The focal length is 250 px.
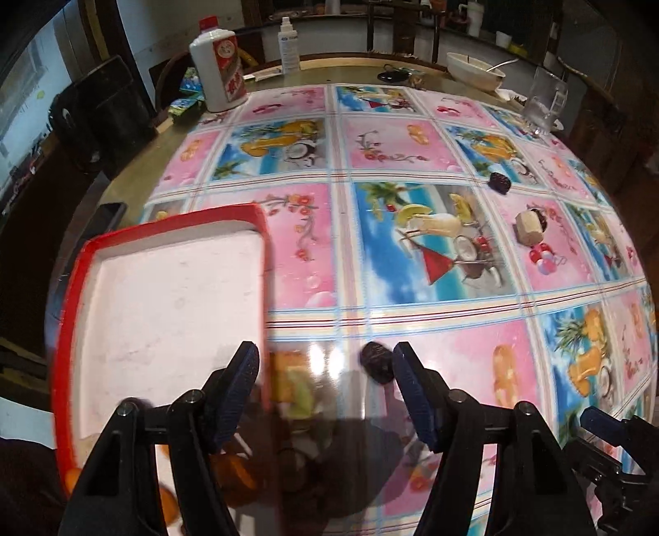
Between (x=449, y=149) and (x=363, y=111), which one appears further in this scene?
(x=363, y=111)

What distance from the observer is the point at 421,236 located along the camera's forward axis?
0.194 m

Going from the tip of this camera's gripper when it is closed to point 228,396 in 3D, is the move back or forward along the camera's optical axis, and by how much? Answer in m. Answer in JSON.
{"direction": "back", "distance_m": 0.053}

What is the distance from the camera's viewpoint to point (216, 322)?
0.162 metres

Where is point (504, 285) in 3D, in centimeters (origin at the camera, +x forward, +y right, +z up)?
(17.0, 14.5, -0.6)

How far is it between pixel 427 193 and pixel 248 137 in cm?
22.8

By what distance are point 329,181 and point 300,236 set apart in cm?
7.0

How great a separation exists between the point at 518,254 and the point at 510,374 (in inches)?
4.37

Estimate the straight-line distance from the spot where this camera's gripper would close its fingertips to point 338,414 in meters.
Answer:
0.047

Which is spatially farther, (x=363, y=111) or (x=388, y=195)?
(x=363, y=111)

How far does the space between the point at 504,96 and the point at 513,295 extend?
2.232 feet

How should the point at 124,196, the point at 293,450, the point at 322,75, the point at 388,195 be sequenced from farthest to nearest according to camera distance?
1. the point at 322,75
2. the point at 124,196
3. the point at 388,195
4. the point at 293,450

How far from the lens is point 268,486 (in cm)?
11.0

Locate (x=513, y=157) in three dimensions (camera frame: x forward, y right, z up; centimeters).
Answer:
(26.0, 26.7, 17.3)

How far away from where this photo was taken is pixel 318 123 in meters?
0.285

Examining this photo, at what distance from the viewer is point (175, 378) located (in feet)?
0.466

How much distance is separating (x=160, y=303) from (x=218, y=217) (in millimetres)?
83

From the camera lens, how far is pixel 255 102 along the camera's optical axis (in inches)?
13.49

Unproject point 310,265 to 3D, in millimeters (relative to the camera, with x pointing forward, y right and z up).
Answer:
(184, -12, 9)

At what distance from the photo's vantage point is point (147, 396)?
134 millimetres

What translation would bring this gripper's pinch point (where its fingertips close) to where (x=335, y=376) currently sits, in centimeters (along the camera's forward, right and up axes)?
(1.7, 0.6, -2.5)

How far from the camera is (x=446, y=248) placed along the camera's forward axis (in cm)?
18.8

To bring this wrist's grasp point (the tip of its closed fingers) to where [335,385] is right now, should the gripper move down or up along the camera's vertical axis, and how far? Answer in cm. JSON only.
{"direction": "down", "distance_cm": 3.0}

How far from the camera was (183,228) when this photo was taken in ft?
0.601

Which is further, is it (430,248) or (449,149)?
(449,149)

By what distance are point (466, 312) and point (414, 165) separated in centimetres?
16.4

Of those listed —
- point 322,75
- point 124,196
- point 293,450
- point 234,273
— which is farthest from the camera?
point 322,75
